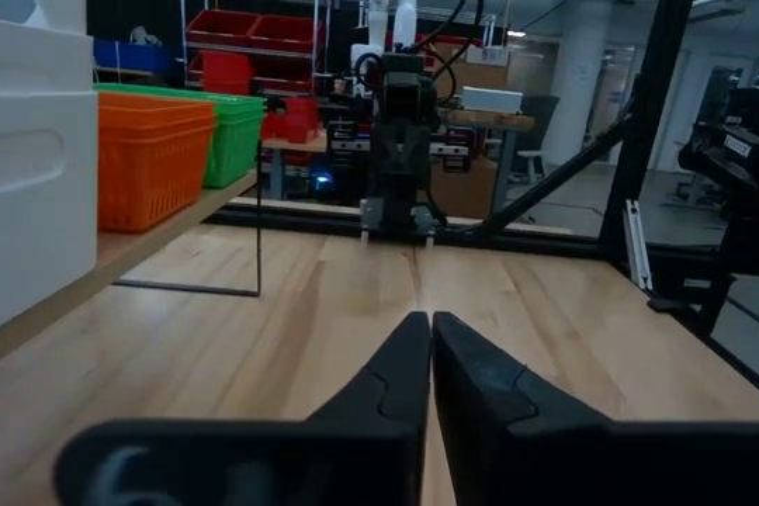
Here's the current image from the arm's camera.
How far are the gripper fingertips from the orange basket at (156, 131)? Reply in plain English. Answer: Approximately 0.225 metres.
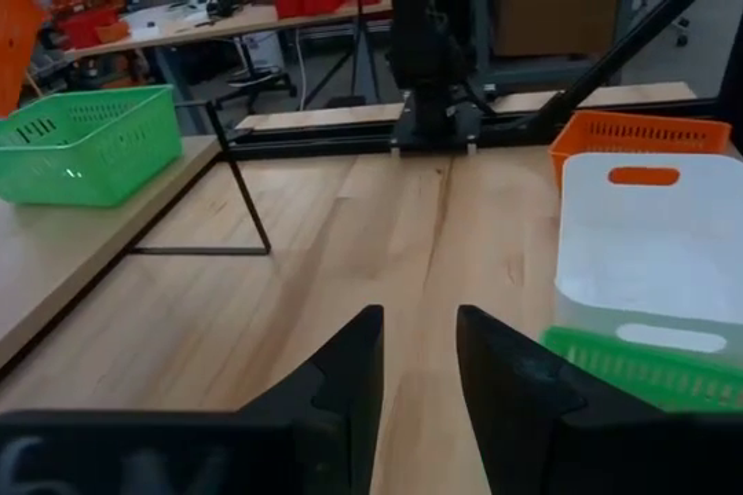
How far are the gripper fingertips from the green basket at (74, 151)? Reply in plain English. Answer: Approximately 0.308 metres.
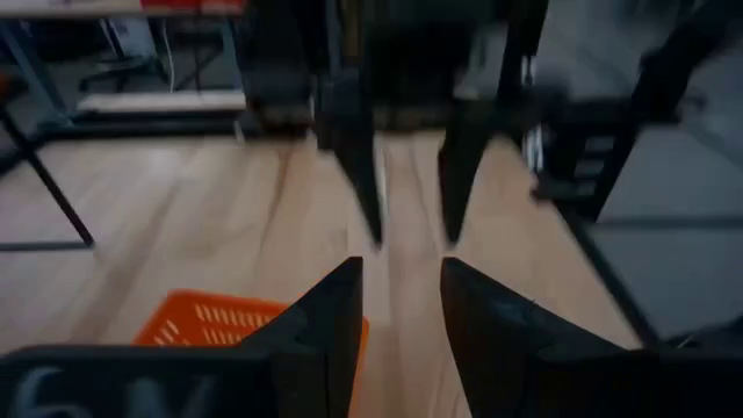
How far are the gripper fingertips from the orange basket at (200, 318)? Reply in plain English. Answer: Approximately 0.232 metres.
